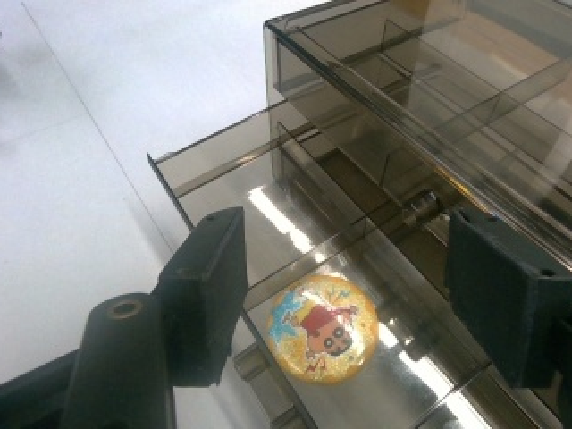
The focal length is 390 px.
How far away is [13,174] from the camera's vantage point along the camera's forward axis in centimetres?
25.8

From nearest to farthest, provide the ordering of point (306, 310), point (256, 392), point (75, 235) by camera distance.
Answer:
point (256, 392)
point (306, 310)
point (75, 235)

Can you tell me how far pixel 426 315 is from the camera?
188 mm

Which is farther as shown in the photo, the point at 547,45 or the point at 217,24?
the point at 217,24

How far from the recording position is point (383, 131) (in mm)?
130

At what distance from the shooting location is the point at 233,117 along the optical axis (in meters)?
0.285

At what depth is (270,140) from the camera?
7.97 inches

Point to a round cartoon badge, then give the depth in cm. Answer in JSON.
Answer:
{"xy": [322, 328], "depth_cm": 14.8}

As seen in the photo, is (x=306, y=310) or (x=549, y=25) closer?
(x=306, y=310)

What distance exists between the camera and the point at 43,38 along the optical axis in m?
0.349

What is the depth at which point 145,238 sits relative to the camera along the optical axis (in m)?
0.225

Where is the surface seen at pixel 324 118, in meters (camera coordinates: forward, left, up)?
(0.160, -0.016, 0.040)

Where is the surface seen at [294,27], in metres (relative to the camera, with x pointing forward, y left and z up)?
(0.159, -0.004, 0.077)

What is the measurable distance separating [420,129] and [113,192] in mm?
195

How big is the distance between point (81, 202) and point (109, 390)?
218 mm

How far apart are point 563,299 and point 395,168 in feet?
0.255

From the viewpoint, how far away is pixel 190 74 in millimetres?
317

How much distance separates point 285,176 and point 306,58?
89mm
